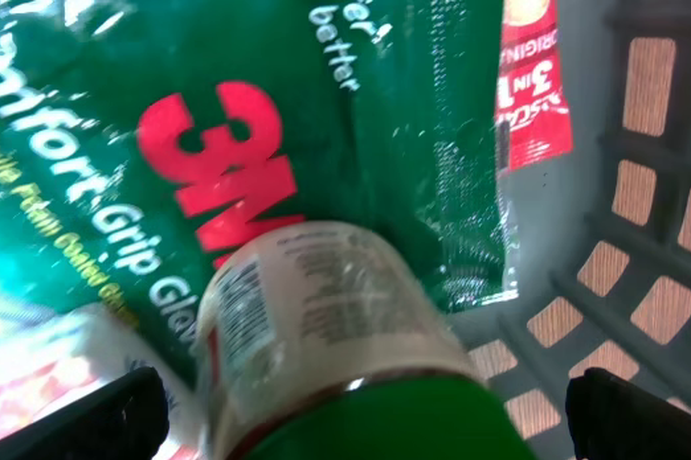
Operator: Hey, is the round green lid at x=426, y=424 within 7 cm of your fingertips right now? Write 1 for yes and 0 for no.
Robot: 1
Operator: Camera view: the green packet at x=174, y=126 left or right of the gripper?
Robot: left
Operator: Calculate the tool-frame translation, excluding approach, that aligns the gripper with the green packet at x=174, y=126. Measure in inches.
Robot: left by 1.7 / up by 2.1
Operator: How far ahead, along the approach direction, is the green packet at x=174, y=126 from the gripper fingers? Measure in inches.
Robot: 0.9
